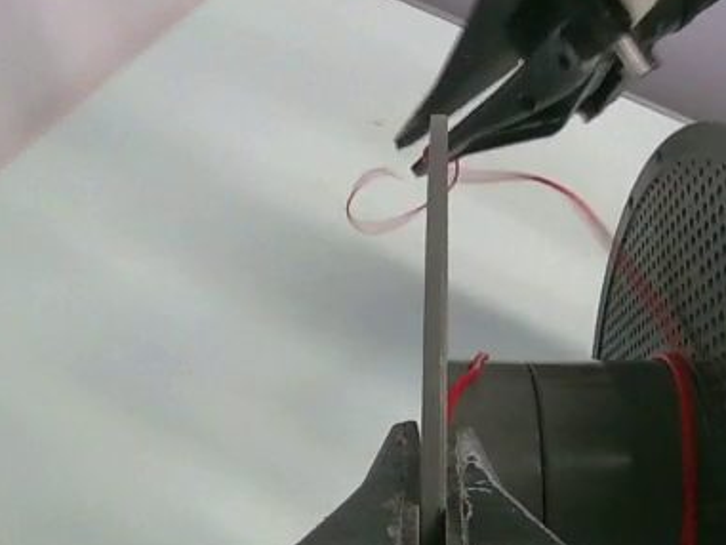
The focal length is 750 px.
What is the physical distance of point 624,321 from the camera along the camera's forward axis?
23.7cm

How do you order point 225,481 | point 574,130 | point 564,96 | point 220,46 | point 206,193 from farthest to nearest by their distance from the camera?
point 220,46, point 574,130, point 206,193, point 225,481, point 564,96

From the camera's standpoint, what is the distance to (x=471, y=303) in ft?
1.970

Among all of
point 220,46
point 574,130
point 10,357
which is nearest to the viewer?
point 10,357

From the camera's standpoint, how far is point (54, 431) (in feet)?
1.745

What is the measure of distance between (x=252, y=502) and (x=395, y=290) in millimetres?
203

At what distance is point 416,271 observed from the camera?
61.9cm

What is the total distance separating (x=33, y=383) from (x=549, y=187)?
0.452 meters

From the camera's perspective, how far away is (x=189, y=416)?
0.539 metres

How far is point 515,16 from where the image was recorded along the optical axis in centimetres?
32.5

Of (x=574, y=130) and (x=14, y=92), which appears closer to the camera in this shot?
(x=14, y=92)

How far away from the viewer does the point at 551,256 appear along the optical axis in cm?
63.0

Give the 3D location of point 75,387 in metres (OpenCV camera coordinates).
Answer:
(-0.205, 0.084, 0.552)

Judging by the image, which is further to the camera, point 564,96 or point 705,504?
point 564,96

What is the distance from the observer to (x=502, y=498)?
99mm

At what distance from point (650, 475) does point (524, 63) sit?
215 mm

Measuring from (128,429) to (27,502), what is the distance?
0.077m

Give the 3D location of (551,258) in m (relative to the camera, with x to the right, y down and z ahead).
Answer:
(0.162, -0.012, 0.629)

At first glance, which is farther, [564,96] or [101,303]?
[101,303]

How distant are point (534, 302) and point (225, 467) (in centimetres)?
27.4

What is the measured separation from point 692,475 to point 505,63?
0.229m

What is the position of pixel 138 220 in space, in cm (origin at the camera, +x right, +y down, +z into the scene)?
(-18.4, -4.2, 64.6)

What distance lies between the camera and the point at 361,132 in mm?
713
